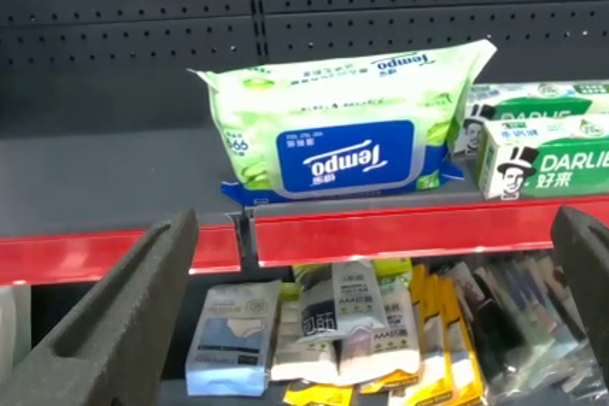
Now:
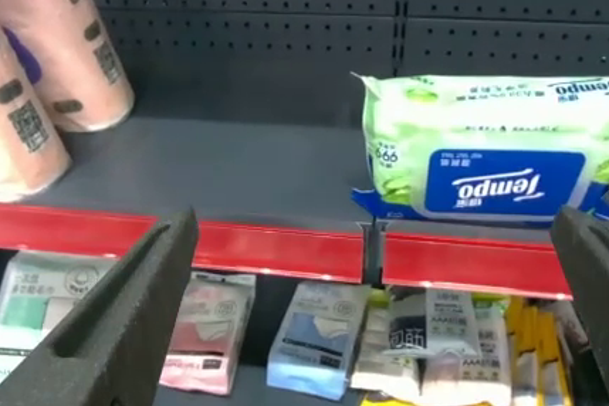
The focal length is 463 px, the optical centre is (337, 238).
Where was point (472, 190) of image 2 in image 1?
[323, 167]
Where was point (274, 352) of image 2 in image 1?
[191, 361]
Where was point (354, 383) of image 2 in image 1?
[274, 376]
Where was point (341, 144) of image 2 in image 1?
[204, 142]
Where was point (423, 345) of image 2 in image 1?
[334, 327]
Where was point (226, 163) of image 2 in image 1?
[92, 175]
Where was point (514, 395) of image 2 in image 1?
[423, 358]
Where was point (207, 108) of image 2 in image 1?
[70, 123]
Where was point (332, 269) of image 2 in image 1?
[212, 261]
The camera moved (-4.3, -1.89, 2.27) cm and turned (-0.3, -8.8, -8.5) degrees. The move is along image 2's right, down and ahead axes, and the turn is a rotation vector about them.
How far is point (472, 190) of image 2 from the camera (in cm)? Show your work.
In image 1: (323, 167)
Lens distortion: small
Without the rotation = (323, 167) rotated by (0.3, 8.8, 8.5) degrees = (405, 168)
Shift in x = 405 − 472 = -67 px
Pixels from centre = 405 − 337 = 68 px
Depth = (focal length × move right − pixels from centre × move ahead) ÷ shift = (463 × (-4.3) − 68 × 2.27) ÷ (-67) = (-1990.9 − 154.36) ÷ (-67) = -2145.26 ÷ (-67) = 32.0 cm
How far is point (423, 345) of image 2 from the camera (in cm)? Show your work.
In image 1: (334, 327)
Lens distortion: small
Without the rotation = (334, 327) rotated by (0.3, 8.8, 8.5) degrees = (392, 329)
Shift in x = 392 − 423 = -31 px
Pixels from centre = 392 − 337 = 55 px
Depth = (focal length × move right − pixels from centre × move ahead) ÷ shift = (463 × (-4.3) − 55 × 2.27) ÷ (-31) = (-1990.9 − 124.85) ÷ (-31) = -2115.75 ÷ (-31) = 68.2 cm
